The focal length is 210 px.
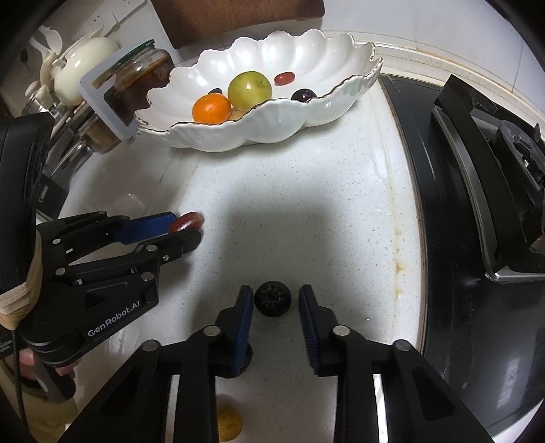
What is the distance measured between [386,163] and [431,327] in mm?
133

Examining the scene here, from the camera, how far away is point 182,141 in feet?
0.488

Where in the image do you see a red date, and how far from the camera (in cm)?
(284, 78), 22.0 cm

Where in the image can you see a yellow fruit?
(229, 424)

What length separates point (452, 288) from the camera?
99 mm

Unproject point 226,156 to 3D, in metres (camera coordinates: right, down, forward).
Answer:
(-0.049, -0.078, 0.198)

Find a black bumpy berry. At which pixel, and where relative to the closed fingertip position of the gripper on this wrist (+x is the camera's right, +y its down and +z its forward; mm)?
(272,299), offset (-3, 1, -11)

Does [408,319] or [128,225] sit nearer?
[408,319]

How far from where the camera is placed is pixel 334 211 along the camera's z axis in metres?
0.147

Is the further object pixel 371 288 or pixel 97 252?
pixel 97 252

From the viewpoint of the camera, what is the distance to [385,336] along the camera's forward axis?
0.341ft

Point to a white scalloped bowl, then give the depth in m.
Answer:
[282,125], 0.134 m

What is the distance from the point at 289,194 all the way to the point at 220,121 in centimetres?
12.2

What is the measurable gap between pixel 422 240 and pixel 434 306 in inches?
1.89

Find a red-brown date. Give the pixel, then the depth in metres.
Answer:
[187,220], 0.156 metres

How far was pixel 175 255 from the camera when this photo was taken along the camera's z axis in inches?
5.14

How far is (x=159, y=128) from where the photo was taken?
0.173m

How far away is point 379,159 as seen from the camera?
0.158 m

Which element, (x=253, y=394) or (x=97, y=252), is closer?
(x=253, y=394)

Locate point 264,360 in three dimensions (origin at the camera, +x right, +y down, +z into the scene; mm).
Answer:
(-7, 79, 115)

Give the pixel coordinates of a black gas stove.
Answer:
(477,204)

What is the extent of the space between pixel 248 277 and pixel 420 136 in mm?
207

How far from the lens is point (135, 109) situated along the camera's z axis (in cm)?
24.1
